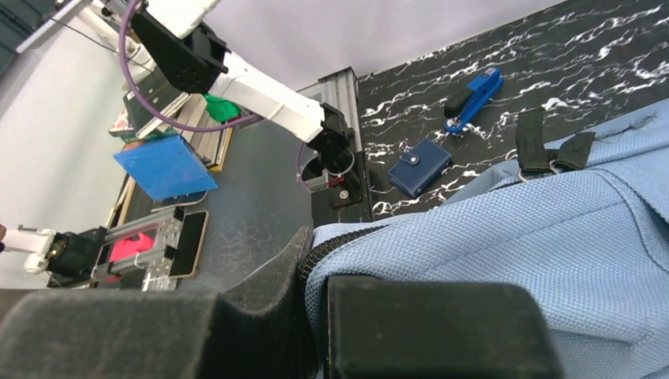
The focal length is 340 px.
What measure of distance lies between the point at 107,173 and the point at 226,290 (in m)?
1.884

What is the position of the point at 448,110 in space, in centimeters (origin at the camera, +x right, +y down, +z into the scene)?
(21.0, -15.2, 63.2)

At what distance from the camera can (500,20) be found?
76.3cm

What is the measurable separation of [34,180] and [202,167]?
153.3 centimetres

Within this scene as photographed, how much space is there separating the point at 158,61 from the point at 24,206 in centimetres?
182.7

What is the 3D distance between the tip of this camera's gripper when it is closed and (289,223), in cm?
58.8

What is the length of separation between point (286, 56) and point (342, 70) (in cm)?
15.0

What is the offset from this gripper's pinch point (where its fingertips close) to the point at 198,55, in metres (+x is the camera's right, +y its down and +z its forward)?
(-0.175, -0.201, 0.306)

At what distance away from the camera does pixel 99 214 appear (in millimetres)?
2022

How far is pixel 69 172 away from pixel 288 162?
1775mm

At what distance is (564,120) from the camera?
58.3cm

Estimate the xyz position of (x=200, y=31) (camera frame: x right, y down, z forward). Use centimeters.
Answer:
(-18.6, -22.3, 47.0)

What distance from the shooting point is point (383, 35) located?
81.9 cm

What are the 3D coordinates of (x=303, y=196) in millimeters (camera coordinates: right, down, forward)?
(-69, 7, 749)

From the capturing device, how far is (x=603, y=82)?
0.587 m

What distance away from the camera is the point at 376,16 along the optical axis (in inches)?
30.66

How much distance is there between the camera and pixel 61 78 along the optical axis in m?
1.993

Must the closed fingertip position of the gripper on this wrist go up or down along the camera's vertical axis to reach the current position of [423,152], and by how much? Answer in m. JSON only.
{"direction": "up", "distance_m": 0.094}

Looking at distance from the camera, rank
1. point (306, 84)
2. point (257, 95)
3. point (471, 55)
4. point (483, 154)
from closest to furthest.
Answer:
point (257, 95) → point (483, 154) → point (471, 55) → point (306, 84)

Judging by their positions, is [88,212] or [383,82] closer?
[383,82]

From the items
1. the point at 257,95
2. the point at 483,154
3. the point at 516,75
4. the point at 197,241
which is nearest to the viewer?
the point at 257,95

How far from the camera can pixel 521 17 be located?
744 millimetres

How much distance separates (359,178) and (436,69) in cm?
31.6

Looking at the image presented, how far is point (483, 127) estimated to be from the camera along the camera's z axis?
643 mm

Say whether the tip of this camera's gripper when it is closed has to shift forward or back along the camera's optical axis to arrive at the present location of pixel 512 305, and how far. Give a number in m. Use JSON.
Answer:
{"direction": "back", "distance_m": 0.116}

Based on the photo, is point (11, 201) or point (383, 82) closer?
point (383, 82)
